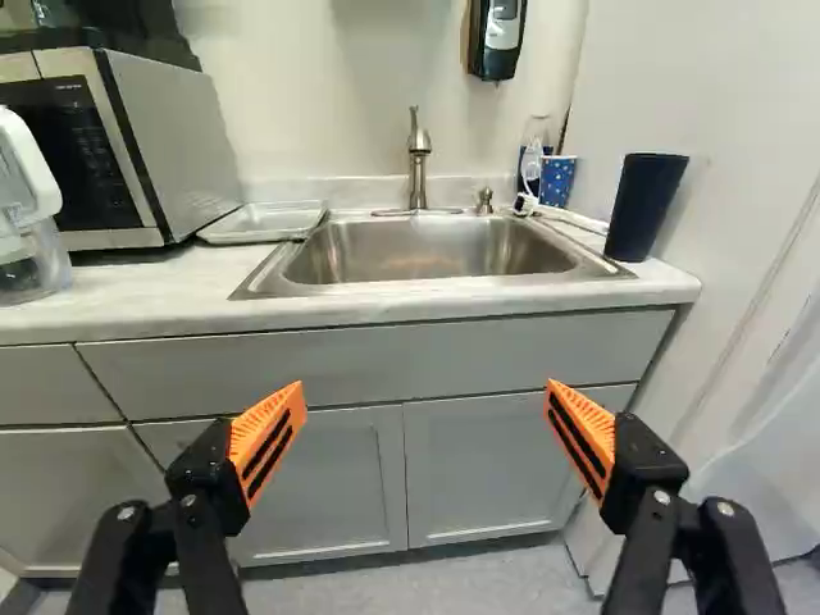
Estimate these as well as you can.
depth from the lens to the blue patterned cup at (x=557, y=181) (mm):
796
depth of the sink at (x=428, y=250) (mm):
872
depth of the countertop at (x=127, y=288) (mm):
467
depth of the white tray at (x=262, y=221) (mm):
779
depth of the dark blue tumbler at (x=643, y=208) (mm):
491
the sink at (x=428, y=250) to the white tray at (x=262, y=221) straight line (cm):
44.1
